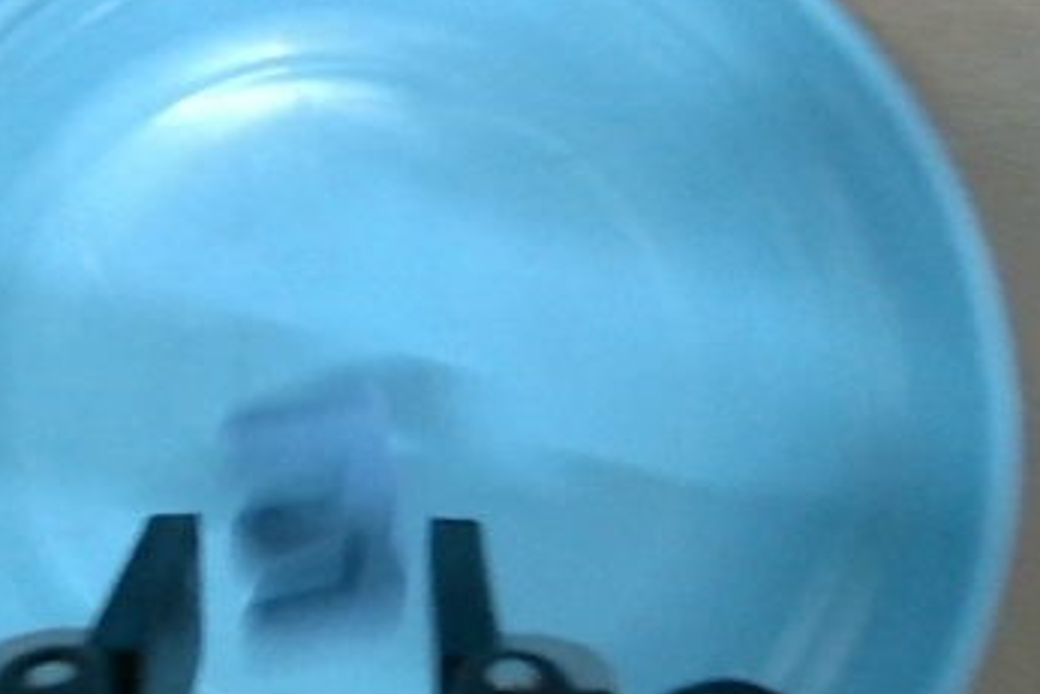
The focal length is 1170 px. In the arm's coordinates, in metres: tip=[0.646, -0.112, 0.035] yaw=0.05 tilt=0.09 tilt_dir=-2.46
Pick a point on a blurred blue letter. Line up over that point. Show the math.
Blurred blue letter: at (317, 506)
Spot straight below the gripper: (335, 525)
Gap right in the picture ≈ -0.004 m
Gap up in the picture ≈ 0.002 m
Picture right, in the arm's axes = (cos(yaw), sin(yaw)) = (cos(0.05), sin(0.05)) = (0.999, 0.050)
Picture up, in the arm's axes = (-sin(yaw), cos(yaw)) = (-0.050, 0.999)
Move = gap right · picture right + gap up · picture up = -0.004 · (0.999, 0.050) + 0.002 · (-0.050, 0.999) = (-0.004, 0.002) m
Goal = tip + move = (0.646, -0.112) + (-0.004, 0.002) = (0.642, -0.110) m
Distance to move = √((-0.004)² + 0.002²) = 0.004 m
Lined up before the move (within 0.02 m)? 0.004 < 0.02, so yes
